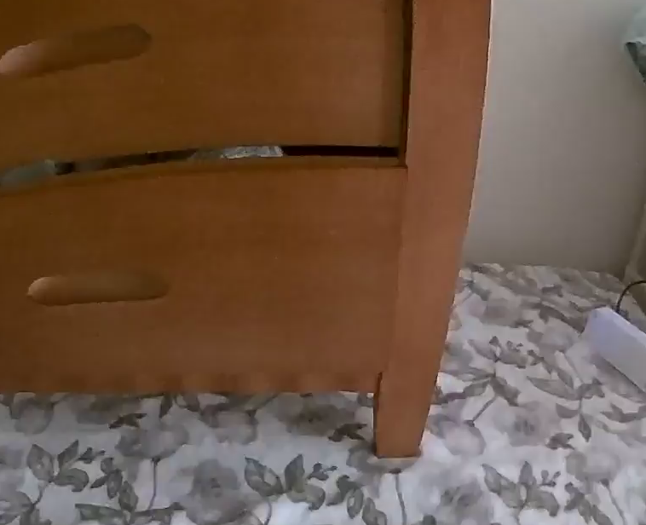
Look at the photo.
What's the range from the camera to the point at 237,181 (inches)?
11.4 inches
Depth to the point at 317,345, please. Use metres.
0.360 metres
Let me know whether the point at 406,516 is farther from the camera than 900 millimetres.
No
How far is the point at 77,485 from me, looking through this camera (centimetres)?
38.8 centimetres
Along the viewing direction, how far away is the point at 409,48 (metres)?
0.277 metres
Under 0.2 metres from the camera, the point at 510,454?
No
